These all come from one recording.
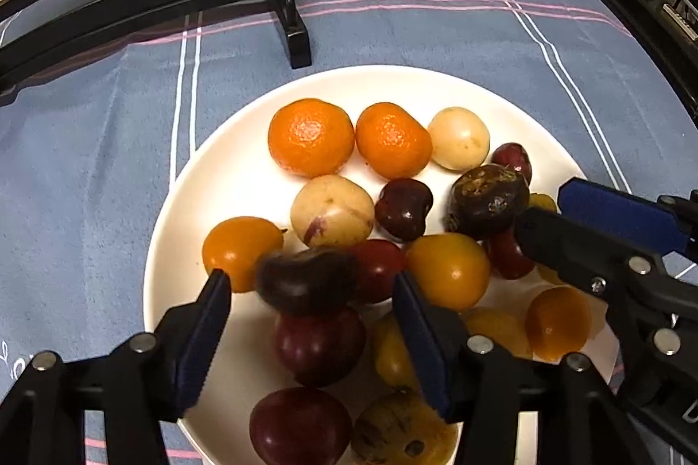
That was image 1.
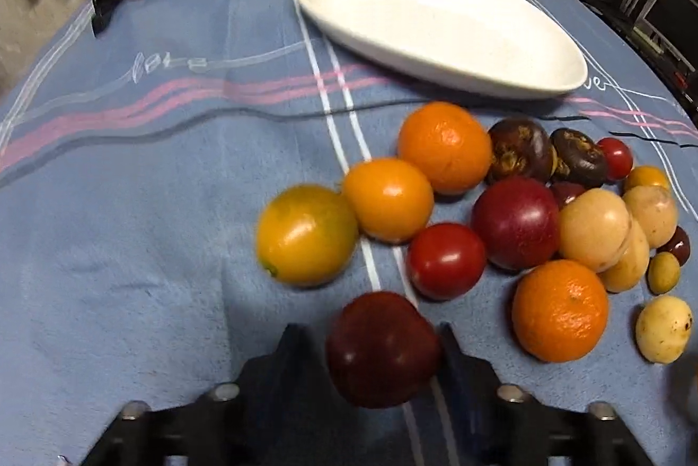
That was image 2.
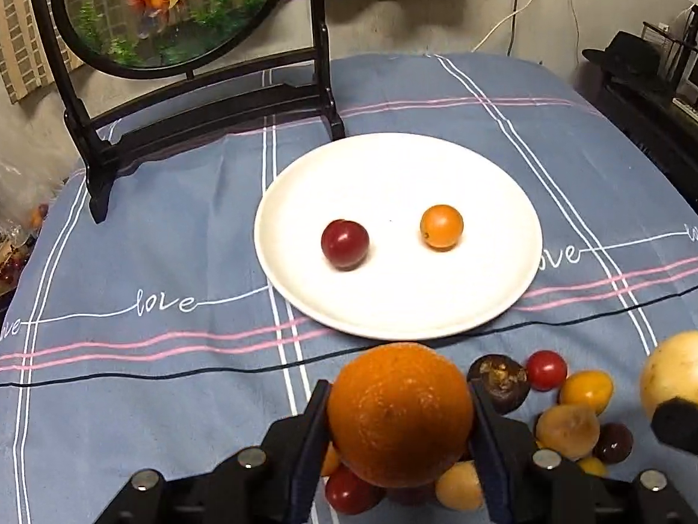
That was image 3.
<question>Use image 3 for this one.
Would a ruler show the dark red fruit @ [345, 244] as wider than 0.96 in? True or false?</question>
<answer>True.</answer>
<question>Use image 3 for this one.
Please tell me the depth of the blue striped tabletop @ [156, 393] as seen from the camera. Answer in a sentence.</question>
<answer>The camera sees the blue striped tabletop @ [156, 393] at a depth of 10 in.</answer>
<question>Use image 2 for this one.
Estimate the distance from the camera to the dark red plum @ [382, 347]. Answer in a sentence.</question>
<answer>From the lens, the dark red plum @ [382, 347] is about 4 in away.</answer>
